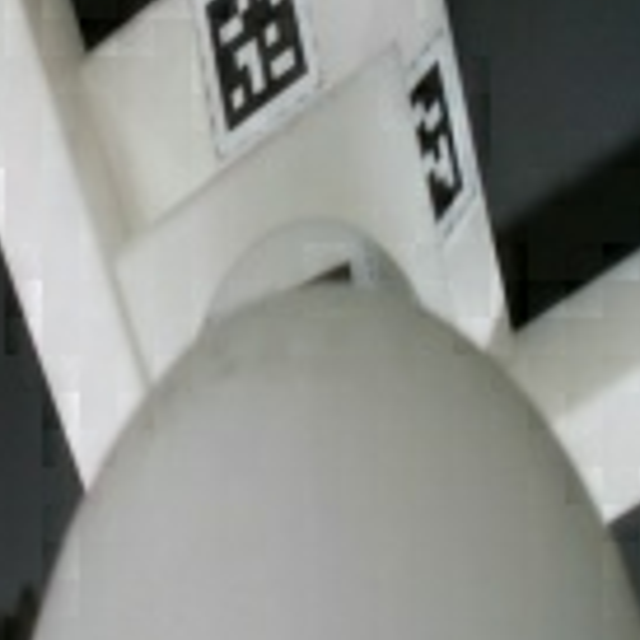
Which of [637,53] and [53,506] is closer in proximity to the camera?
[637,53]

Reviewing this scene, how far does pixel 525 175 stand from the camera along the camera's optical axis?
0.198 metres

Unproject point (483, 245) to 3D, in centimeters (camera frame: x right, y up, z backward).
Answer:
(4.2, 1.1, -19.1)

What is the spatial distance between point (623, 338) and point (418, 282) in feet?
0.247

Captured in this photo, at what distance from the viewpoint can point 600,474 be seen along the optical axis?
0.598 feet

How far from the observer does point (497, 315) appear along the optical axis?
0.640 ft

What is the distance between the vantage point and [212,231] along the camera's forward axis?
0.131m

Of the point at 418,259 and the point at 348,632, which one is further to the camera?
the point at 418,259

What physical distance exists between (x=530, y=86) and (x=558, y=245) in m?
0.027

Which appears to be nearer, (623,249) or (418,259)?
(418,259)

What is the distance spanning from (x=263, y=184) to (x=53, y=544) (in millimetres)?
123

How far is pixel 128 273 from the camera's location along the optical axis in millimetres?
133

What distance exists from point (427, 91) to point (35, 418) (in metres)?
0.121

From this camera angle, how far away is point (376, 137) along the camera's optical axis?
5.08 inches

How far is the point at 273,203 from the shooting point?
13.1 centimetres

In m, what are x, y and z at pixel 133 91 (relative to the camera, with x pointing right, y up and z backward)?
(-0.045, 0.031, -0.176)

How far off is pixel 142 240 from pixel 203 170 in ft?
0.134

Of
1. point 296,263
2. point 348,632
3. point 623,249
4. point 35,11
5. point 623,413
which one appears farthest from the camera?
point 623,249

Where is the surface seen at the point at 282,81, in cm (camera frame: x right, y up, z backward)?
(-0.9, 3.1, -16.7)

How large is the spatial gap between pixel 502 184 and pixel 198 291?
97mm

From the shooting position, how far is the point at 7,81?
6.12 inches

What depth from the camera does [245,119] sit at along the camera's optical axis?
168 mm

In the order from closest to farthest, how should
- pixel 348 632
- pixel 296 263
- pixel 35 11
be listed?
pixel 348 632 → pixel 296 263 → pixel 35 11
